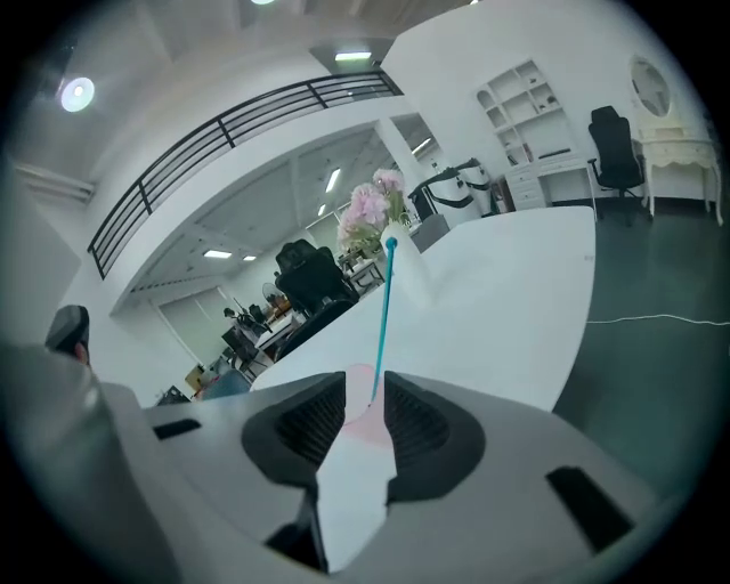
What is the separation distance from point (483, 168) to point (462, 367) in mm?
2981

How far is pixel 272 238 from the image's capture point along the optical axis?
4.891 m

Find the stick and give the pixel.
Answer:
[384, 309]

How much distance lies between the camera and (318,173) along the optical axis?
322.9 cm

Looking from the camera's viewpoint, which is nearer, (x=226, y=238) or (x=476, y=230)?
(x=476, y=230)

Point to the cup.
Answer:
[359,407]

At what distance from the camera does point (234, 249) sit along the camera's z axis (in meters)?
3.735

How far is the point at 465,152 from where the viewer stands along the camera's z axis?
2008 mm

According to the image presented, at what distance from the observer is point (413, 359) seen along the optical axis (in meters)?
0.275

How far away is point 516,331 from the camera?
199 mm

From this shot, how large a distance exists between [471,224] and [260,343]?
96.72 inches

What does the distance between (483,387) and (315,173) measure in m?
4.090

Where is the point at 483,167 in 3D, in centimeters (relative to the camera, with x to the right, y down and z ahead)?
(172.8, -178.2, 193.8)

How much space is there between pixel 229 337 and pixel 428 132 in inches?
285.89

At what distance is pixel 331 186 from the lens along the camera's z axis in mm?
3777

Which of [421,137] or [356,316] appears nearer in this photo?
[356,316]

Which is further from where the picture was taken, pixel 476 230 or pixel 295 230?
pixel 295 230

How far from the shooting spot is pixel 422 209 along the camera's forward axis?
2065mm

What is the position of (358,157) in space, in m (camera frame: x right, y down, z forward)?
(-0.168, -3.046, 3.479)
